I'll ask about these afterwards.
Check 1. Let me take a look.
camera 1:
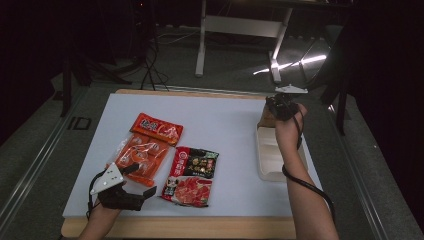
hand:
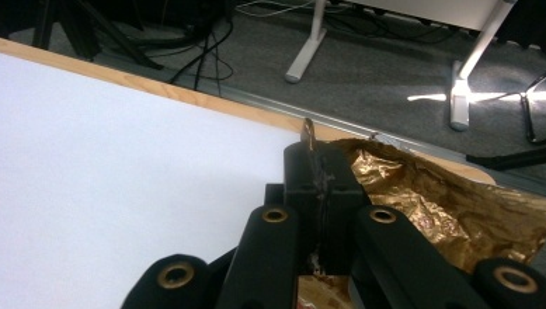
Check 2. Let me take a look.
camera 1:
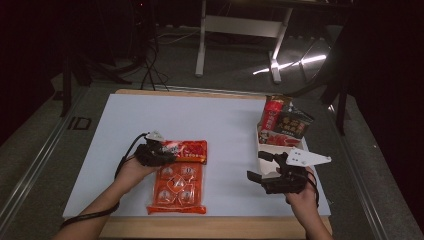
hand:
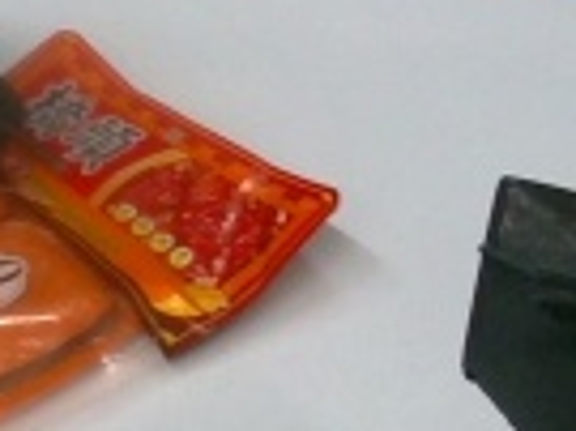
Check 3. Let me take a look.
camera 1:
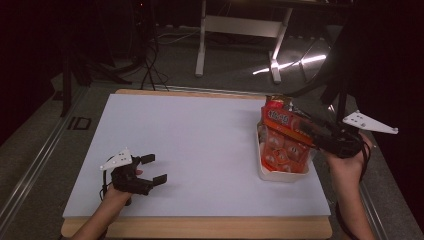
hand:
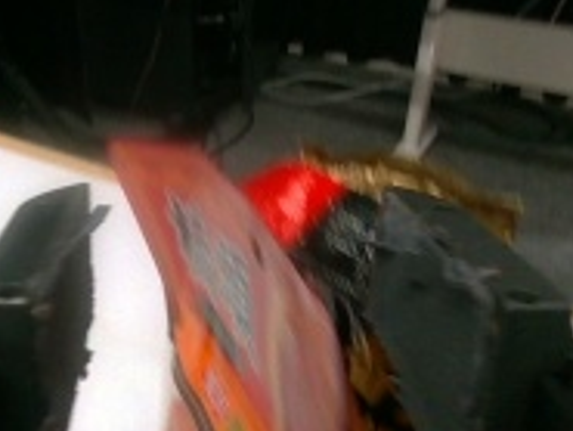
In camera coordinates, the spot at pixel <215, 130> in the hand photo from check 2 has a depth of 429 mm.
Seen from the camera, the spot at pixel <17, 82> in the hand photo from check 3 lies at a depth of 1637 mm.
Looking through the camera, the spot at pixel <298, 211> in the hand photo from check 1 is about 82 mm away.
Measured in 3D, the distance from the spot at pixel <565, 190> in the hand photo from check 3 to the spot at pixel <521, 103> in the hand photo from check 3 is 464 mm.
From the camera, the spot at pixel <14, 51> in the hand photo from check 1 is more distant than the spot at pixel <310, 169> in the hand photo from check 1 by 343 mm.
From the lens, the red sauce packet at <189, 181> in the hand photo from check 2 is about 374 mm away.
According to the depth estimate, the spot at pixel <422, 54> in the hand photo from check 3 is 1743 mm from the camera.
